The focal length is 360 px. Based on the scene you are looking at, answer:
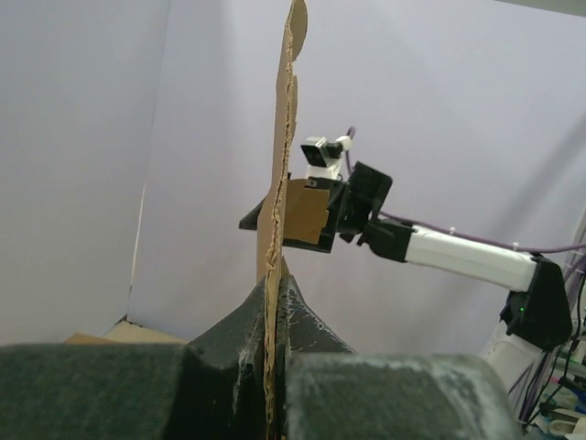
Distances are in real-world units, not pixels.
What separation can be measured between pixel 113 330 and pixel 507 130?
3.459 ft

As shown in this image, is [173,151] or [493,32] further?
[173,151]

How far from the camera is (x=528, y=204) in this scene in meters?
0.798

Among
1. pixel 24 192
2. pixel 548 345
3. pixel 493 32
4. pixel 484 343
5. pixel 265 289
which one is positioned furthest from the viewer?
pixel 484 343

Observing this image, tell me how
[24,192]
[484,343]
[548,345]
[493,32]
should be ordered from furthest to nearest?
[484,343] → [493,32] → [24,192] → [548,345]

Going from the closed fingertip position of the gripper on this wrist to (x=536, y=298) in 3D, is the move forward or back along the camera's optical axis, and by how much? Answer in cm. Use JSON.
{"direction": "forward", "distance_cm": 34.3}

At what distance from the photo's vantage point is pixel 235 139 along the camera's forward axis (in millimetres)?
865

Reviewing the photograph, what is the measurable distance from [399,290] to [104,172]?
2.375 ft

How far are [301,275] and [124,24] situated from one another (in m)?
0.661

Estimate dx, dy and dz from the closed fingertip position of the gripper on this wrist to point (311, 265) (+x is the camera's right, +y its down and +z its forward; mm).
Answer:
(43, 81, 748)

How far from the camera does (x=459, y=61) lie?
763 mm

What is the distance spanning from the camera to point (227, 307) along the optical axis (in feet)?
3.100

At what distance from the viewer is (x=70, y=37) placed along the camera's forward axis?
0.575 m

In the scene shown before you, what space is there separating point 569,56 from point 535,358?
627mm

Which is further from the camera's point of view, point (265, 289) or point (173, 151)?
point (173, 151)

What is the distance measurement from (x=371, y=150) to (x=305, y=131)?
160 millimetres

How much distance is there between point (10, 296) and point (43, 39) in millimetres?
414

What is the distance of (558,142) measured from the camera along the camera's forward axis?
0.766 metres

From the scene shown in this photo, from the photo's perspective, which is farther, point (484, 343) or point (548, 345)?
point (484, 343)

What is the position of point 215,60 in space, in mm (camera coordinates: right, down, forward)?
(-194, -383, 838)

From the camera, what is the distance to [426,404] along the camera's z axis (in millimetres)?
30

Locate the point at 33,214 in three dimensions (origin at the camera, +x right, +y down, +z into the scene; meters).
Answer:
(-0.447, -0.015, 0.595)

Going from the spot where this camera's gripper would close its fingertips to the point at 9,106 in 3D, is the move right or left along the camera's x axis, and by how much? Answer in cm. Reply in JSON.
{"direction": "left", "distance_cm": 40.5}

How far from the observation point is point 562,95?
748 millimetres

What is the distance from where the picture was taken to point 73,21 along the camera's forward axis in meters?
0.574

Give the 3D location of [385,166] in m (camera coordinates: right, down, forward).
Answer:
(0.204, -0.131, 0.823)

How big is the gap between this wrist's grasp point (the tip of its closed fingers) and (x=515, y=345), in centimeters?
51.5
